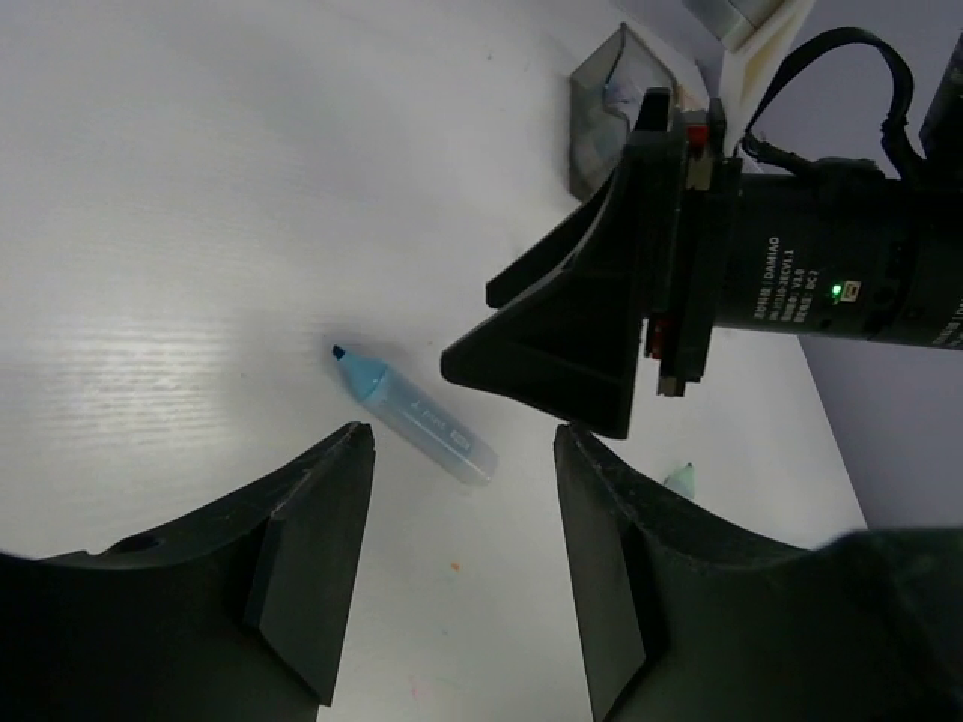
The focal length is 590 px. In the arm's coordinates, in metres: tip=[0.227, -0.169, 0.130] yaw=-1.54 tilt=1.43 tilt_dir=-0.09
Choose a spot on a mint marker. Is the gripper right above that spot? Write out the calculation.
Mint marker: at (372, 382)
Going straight down, the gripper lands at: (273, 527)
Gap right in the image ≈ 0.032 m
Gap up in the image ≈ 0.070 m
Image right, in the arm's axes = (cos(yaw), sin(yaw)) = (cos(-1.54), sin(-1.54)) = (0.031, -1.000)
Image up, in the arm's axes = (-sin(yaw), cos(yaw)) = (1.000, 0.031)
Move = gap right × image right + gap up × image up = 0.032 × (0.031, -1.000) + 0.070 × (1.000, 0.031) = (0.071, -0.030) m
Goal = tip + move = (0.227, -0.169) + (0.071, -0.030) = (0.298, -0.199) m
Length of the move = √(0.071² + (-0.030)²) = 0.077 m
Lined up (within 0.02 m)? 0.077 ≥ 0.02, so no
